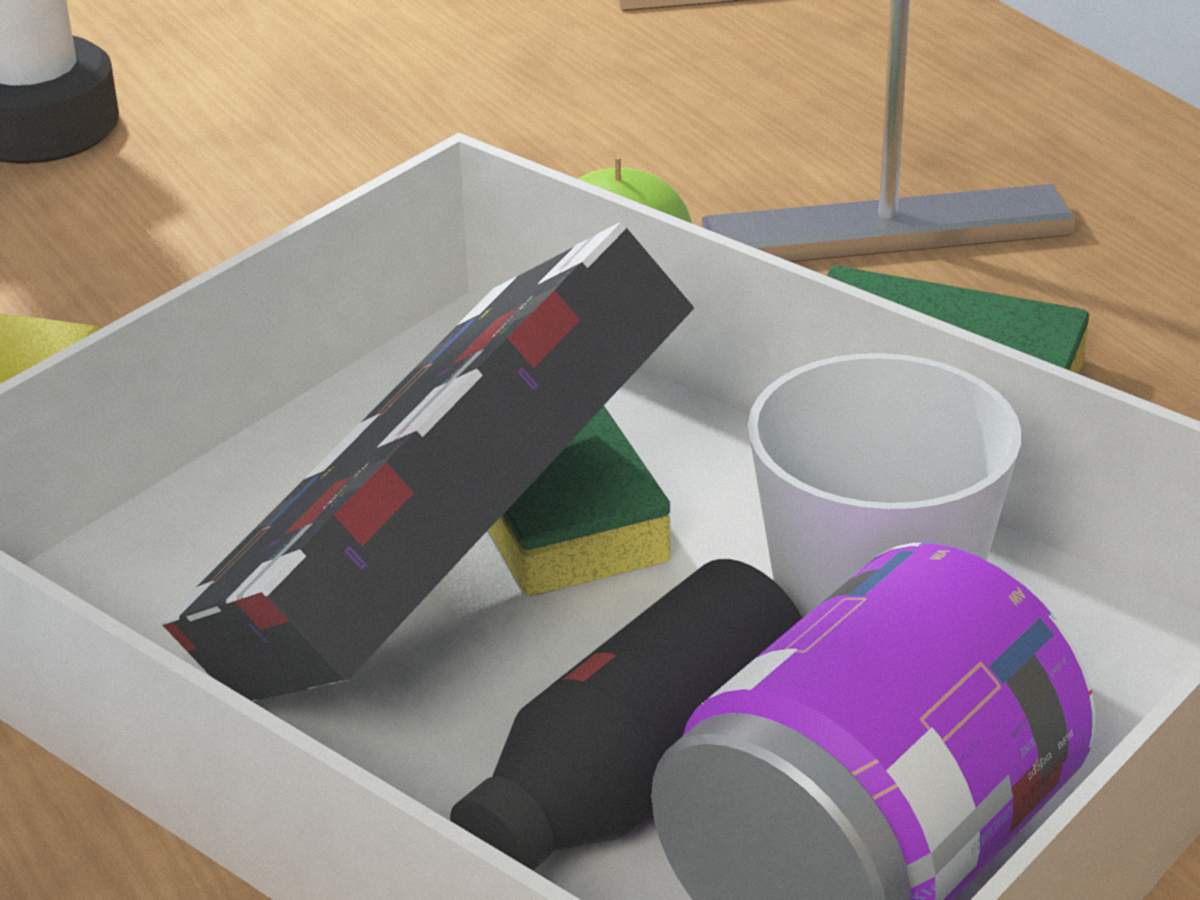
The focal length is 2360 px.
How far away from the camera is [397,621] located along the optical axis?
0.718 meters

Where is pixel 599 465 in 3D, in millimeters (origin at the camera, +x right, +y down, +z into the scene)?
(0, 6, 851)

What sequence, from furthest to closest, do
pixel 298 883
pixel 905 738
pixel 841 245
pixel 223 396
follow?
pixel 841 245
pixel 223 396
pixel 298 883
pixel 905 738

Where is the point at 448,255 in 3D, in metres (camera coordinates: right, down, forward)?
(-0.063, -0.081, 0.983)

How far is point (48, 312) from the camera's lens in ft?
3.289

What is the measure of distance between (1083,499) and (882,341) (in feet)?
0.303

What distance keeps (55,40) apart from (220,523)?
333 mm

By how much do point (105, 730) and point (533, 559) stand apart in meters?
0.162

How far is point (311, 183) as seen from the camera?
1090 mm

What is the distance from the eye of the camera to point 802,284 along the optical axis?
87.1 cm

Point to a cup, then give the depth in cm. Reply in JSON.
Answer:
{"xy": [876, 456], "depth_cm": 81.2}

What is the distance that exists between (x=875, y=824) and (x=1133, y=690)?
18.4cm

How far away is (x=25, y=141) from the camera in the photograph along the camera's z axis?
1100 millimetres

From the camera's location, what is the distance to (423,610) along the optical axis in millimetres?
829

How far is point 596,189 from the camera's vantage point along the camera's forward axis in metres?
0.926

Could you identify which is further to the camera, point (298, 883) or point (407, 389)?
point (407, 389)

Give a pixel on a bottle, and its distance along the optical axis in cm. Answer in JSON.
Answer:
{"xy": [622, 715], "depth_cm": 71.1}

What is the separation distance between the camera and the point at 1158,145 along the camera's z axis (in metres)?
1.102

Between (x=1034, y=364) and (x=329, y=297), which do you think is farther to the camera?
(x=329, y=297)
